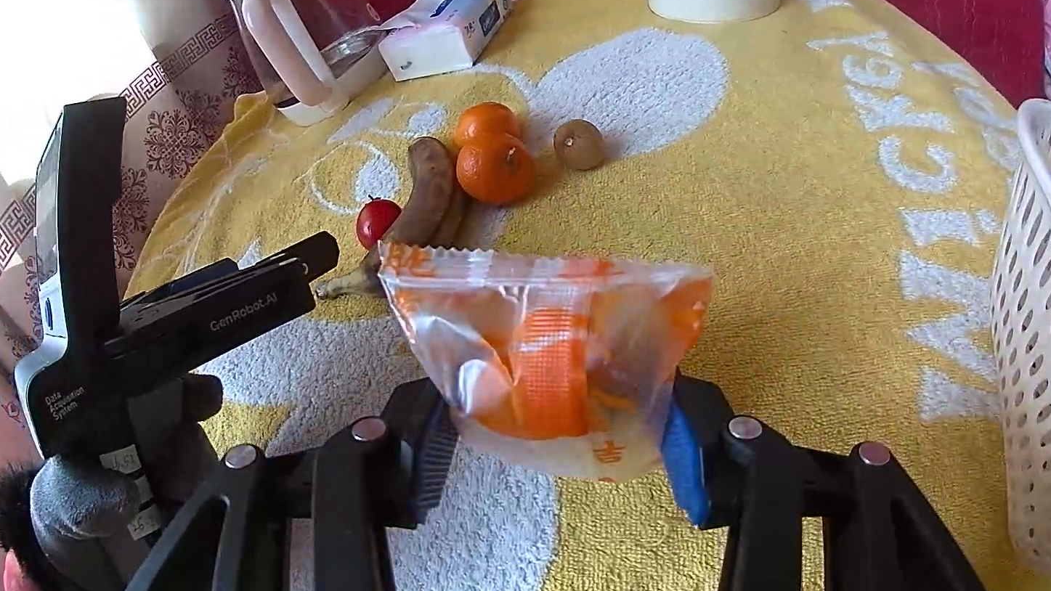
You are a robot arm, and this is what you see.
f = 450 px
<question>In a mirrored copy of this image, which would be further right, the brownish fruit at <579, 144> or the red tomato at <378, 213>?
(A) the red tomato
(B) the brownish fruit</question>
<answer>A</answer>
<question>Is the list [the red tomato at <378, 213>, the plastic packet at <551, 361>] already sorted by image x from largest to smallest, with x growing rightward?
(A) yes
(B) no</question>
<answer>B</answer>
<question>Once the picture is rotated 180 degrees, which would have the smaller top-origin y pixel value, the plastic packet at <551, 361> or the red tomato at <378, 213>?
(A) the plastic packet
(B) the red tomato</question>
<answer>A</answer>
<question>Towing the red tomato at <378, 213> and the plastic packet at <551, 361> away from the lens together, is the red tomato at <378, 213> the trailing one?
(A) no
(B) yes</question>
<answer>A</answer>
